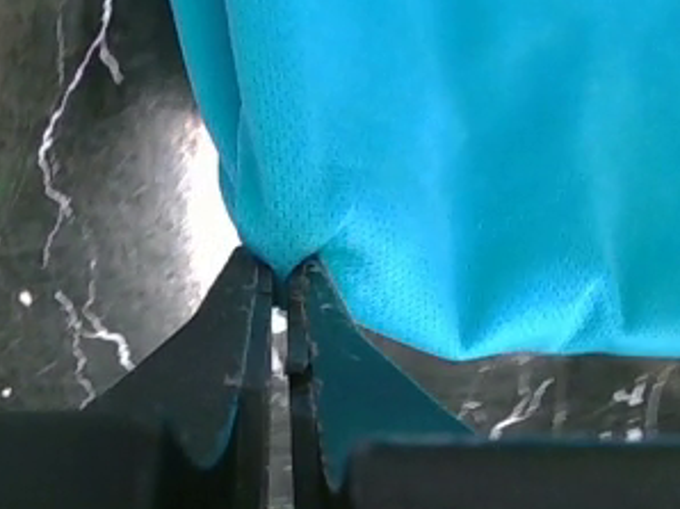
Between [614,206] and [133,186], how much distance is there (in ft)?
0.432

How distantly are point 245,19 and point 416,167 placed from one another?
4.4 centimetres

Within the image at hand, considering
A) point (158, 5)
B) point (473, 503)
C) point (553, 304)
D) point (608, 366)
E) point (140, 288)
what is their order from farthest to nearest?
point (608, 366) > point (140, 288) > point (158, 5) > point (553, 304) > point (473, 503)

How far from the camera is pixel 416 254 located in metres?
0.162

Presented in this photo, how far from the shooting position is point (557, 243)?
19.0cm

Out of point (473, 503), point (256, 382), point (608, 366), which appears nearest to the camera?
point (473, 503)

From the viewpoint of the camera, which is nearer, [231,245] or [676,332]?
[676,332]

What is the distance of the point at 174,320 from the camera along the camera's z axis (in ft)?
0.889

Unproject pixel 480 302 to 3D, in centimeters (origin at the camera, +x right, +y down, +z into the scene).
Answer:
(2.7, 0.9, 17.3)

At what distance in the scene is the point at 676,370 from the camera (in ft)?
1.100

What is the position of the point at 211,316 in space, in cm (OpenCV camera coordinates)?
(-1.6, 0.7, 11.1)

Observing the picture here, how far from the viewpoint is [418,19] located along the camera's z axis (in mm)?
201

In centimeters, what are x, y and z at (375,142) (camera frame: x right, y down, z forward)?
(0.7, -2.1, 16.6)

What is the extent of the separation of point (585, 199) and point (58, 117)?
141 mm

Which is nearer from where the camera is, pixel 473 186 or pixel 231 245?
pixel 473 186

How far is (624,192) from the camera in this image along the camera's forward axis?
204 mm

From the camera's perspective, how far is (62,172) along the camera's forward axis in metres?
0.246

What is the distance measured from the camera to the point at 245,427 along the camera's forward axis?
0.265 feet

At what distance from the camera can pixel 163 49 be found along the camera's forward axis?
243 millimetres

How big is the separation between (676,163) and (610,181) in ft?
0.065

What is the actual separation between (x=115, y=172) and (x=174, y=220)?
0.023 m

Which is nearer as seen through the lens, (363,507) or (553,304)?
(363,507)

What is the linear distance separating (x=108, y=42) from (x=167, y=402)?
0.175 metres
